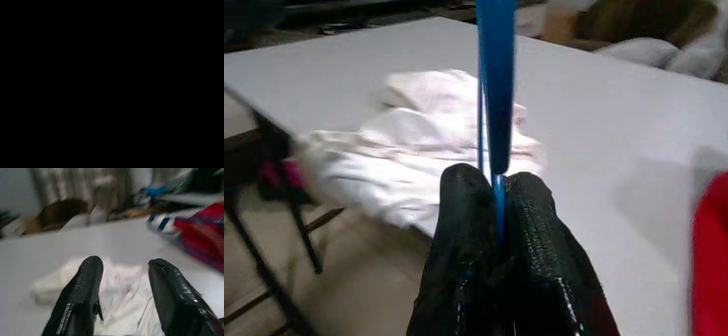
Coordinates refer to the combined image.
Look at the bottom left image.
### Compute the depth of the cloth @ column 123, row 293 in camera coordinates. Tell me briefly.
Depth: 29.6 cm.

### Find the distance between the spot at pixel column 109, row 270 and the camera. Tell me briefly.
About 36.7 cm from the camera.

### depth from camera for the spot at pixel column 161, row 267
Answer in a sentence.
I'd estimate 8.1 cm.

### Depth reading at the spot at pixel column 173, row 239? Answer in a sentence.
It's roughly 50.5 cm from the lens.

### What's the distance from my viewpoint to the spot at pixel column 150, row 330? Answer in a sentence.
The depth is 23.7 cm.

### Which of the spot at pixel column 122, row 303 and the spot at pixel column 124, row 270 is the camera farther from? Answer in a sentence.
The spot at pixel column 124, row 270 is the more distant one.

